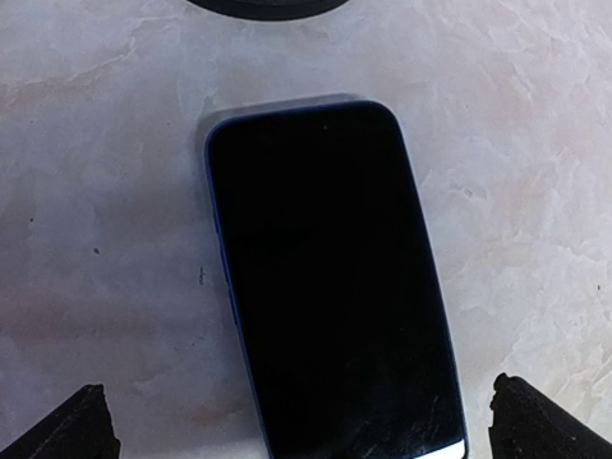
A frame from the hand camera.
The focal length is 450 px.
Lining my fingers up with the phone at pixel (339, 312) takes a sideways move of 1.3cm to the right.
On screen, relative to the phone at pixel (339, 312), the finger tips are lower.
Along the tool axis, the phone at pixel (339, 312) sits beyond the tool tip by 5.0cm.
